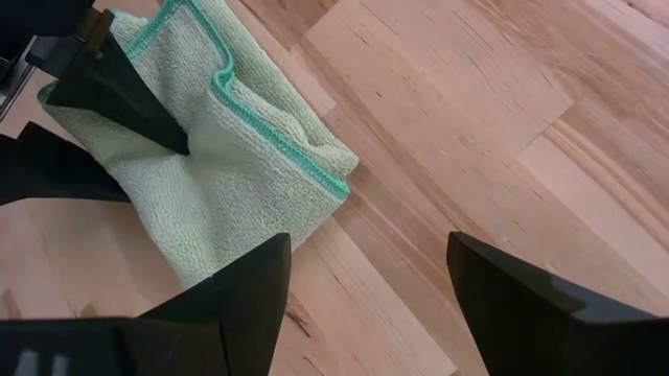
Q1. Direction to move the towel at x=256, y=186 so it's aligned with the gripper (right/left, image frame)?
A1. Right

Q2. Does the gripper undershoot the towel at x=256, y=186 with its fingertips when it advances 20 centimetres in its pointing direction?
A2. No

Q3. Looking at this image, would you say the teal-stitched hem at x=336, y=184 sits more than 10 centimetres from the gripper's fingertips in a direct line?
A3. No

